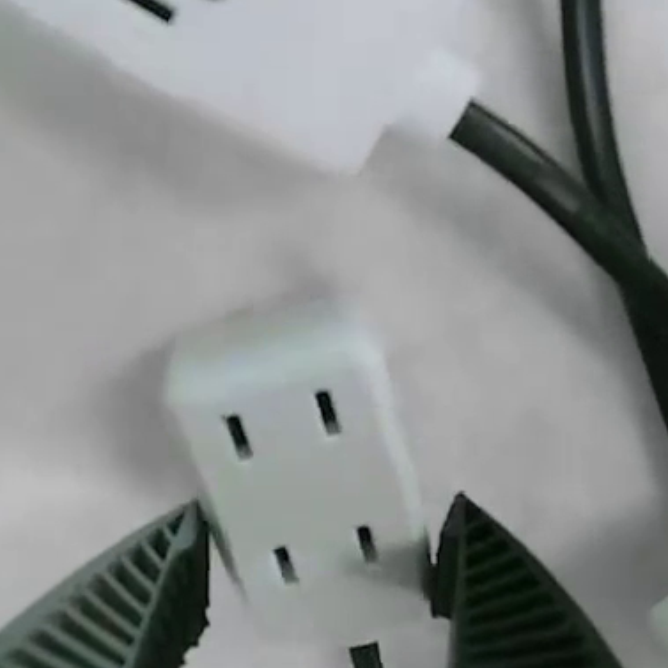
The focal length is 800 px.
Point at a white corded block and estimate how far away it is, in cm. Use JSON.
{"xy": [279, 396], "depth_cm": 11.0}
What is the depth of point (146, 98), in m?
0.114
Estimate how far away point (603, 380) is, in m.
0.131
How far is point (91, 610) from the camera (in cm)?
10.1
